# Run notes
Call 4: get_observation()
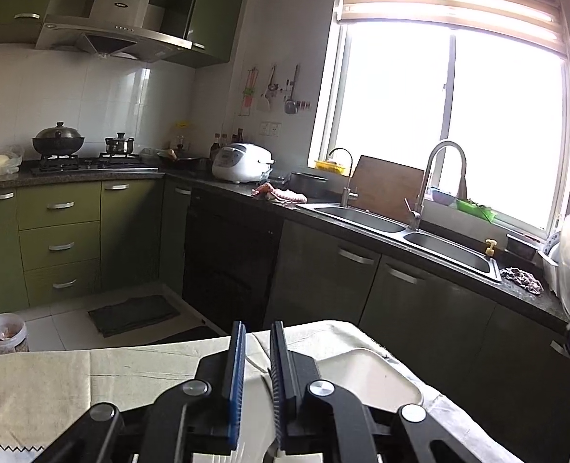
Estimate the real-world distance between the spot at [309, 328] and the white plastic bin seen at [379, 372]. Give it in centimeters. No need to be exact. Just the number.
32

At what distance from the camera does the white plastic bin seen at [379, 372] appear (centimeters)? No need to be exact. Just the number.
18

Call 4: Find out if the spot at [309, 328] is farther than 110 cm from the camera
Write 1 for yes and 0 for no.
0

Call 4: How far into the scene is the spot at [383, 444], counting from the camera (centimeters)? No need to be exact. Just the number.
6

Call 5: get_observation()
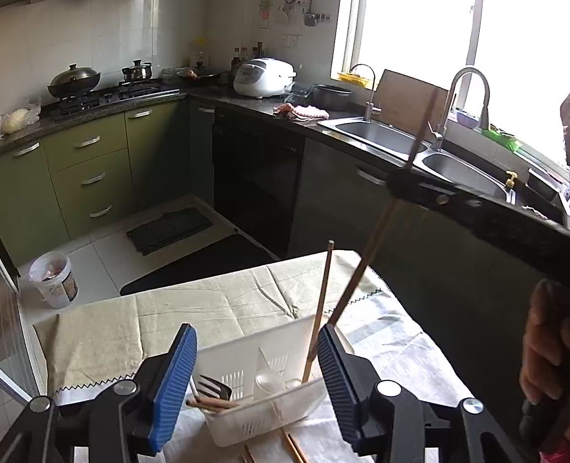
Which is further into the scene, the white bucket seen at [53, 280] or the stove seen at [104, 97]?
stove

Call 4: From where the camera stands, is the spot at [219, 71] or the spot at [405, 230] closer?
spot at [405, 230]

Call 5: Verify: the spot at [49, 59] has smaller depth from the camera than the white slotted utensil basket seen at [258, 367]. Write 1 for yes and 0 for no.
0

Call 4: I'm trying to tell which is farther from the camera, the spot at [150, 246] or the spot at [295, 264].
spot at [150, 246]

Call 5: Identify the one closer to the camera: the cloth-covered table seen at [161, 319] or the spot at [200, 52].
cloth-covered table seen at [161, 319]

